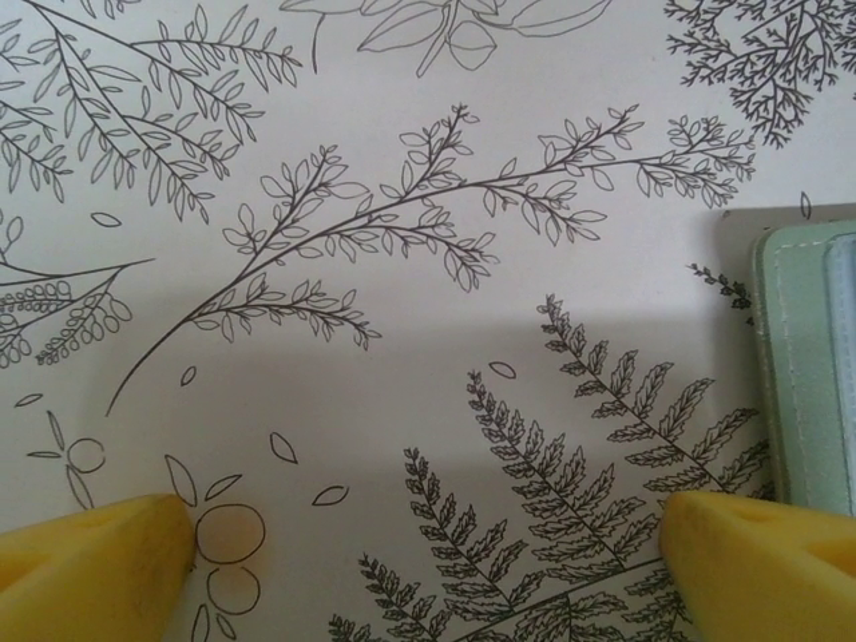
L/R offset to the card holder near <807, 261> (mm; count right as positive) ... +64
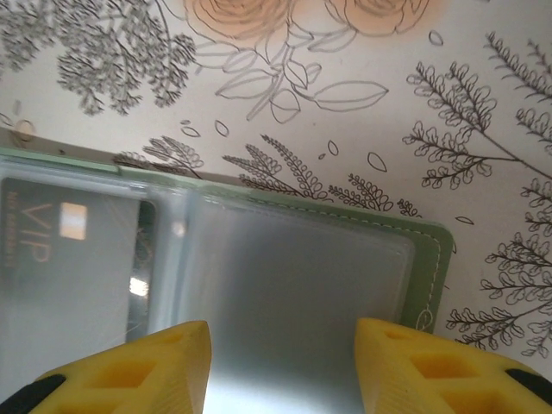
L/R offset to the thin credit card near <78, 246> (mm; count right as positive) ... -64
